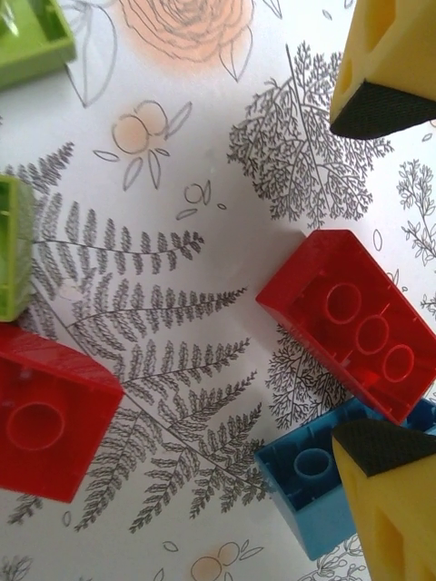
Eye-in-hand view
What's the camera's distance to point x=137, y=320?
around 11.0 centimetres

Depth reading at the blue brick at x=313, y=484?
around 11.1 centimetres

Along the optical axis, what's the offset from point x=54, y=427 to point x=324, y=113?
around 3.2 centimetres

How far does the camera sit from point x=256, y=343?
around 12.4 centimetres

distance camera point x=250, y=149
around 11.3 centimetres

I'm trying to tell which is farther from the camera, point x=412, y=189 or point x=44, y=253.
point x=412, y=189

